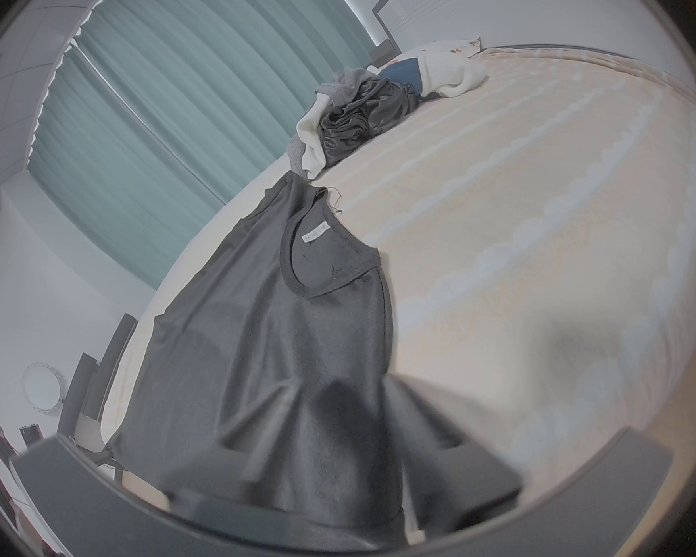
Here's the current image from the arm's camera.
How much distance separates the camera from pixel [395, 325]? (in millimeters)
109 millimeters
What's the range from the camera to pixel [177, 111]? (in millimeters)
856 millimeters
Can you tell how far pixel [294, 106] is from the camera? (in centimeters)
111.0 centimeters
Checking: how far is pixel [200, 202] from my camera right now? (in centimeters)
140.4 centimeters
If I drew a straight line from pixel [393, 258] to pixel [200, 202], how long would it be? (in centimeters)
188.9 centimeters
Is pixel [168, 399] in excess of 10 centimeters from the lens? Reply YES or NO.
YES
